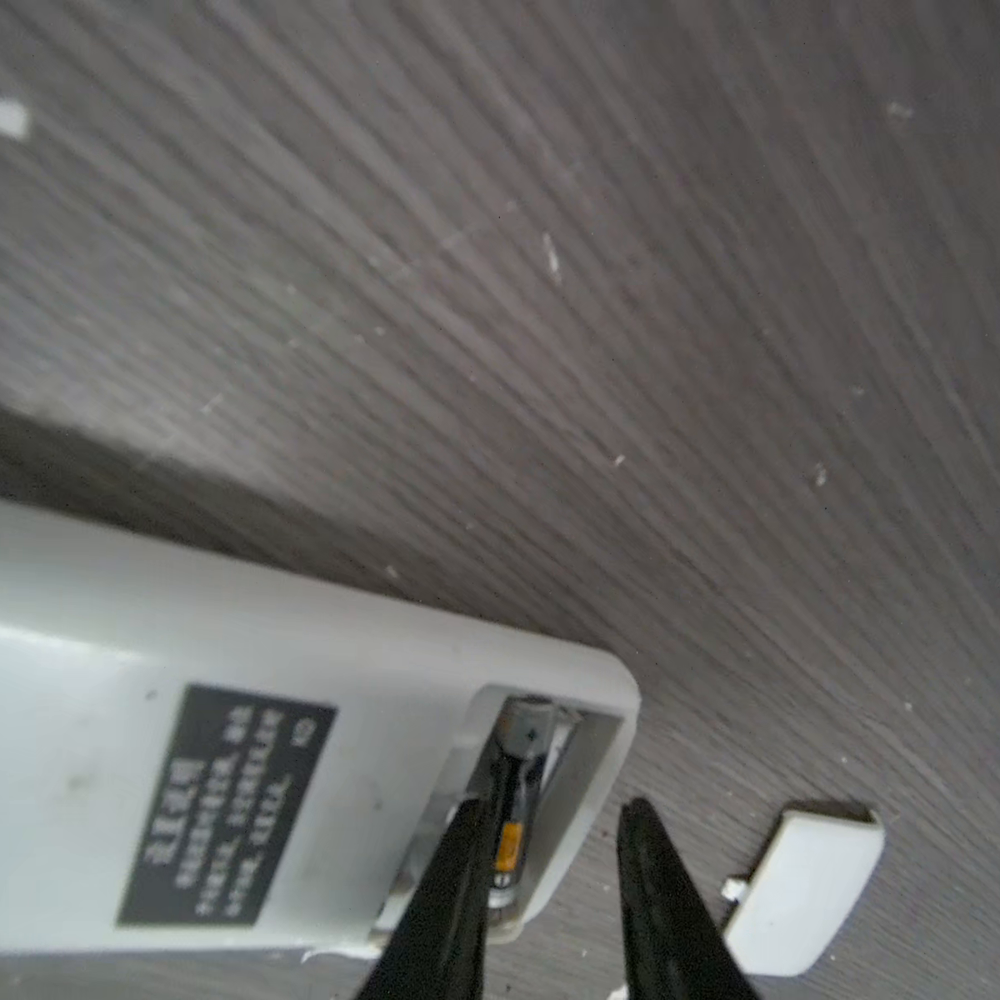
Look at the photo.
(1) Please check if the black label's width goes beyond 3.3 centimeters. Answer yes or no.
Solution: no
